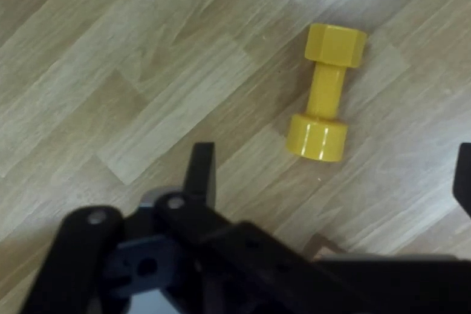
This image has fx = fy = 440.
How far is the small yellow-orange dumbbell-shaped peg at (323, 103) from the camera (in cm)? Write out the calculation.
True size: about 6.7 cm
Edge pixels: (312, 159), (339, 26)
Size in pixels = sqrt((339 - 312)^2 + (159 - 26)^2) = 136 px
Depth = focal length * true size / size in pixels = 440 * 6.7 / 136 = 21.7 cm
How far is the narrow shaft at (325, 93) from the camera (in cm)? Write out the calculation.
True size: about 2.8 cm
Edge pixels: (320, 118), (331, 64)
Size in pixels = sqrt((331 - 320)^2 + (118 - 64)^2) = 55 px
Depth = focal length * true size / size in pixels = 440 * 2.8 / 55 = 22.4 cm
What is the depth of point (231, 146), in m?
0.26
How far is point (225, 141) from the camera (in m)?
0.26
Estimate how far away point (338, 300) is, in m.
0.07
